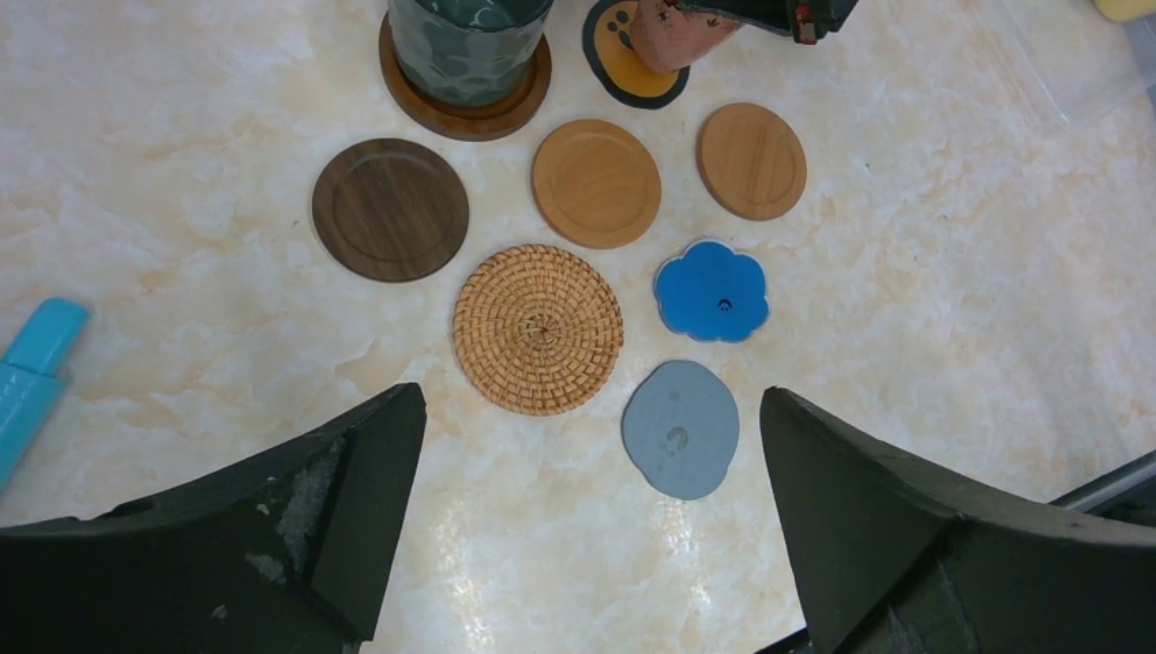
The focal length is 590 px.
Query: Does the brown coaster located at (391, 205) measure wider than 220 mm across?
Result: No
Query: ok so the blue tube located at (45, 339) and the black-and-orange coaster located at (644, 89), which one is further away from the camera in this shot
Result: black-and-orange coaster
Query: How far does the brown coaster located at (391, 205) lie from the point of view of this shot, in mm? Just the number.
Result: 354
